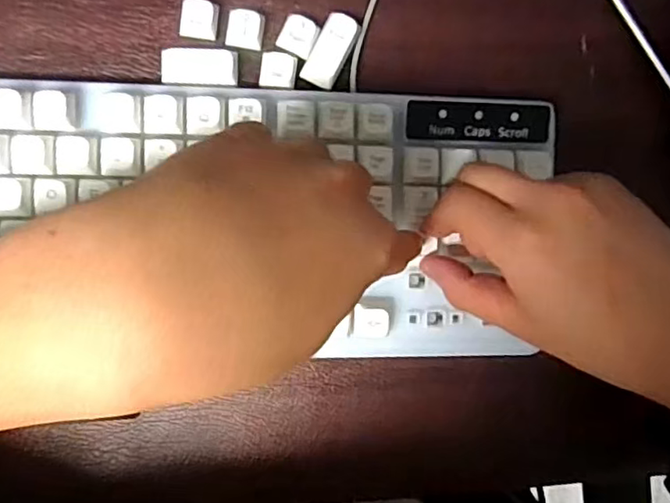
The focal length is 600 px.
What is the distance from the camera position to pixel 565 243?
22.0cm

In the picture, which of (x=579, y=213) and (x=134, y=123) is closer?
(x=579, y=213)

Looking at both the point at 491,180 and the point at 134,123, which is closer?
the point at 491,180

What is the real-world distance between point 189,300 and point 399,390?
19.7 centimetres

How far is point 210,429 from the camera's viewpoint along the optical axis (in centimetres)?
30.3

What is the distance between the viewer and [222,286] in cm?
14.6

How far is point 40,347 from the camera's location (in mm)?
135

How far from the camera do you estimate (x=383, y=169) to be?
0.933ft

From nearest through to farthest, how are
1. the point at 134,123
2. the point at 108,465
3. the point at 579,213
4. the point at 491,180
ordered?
the point at 579,213 → the point at 491,180 → the point at 134,123 → the point at 108,465

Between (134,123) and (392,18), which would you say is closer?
(134,123)

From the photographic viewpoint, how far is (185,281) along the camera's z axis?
14.0 cm

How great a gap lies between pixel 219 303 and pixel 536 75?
250 mm

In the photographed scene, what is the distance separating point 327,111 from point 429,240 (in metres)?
0.077

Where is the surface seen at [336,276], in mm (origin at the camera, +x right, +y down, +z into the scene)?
(0, 7, 169)

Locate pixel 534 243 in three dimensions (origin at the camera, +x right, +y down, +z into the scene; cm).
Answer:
(7.4, -0.3, 22.3)

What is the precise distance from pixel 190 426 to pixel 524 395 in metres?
0.171

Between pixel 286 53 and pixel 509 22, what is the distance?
0.398 ft

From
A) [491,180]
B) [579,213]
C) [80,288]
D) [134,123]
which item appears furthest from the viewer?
[134,123]

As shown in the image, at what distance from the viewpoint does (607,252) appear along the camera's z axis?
0.221m

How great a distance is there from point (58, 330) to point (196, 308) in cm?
3.0

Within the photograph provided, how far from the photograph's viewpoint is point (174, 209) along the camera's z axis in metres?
0.148

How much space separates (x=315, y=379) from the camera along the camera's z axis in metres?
0.308

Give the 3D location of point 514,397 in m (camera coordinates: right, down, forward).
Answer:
(0.093, 0.076, 0.312)
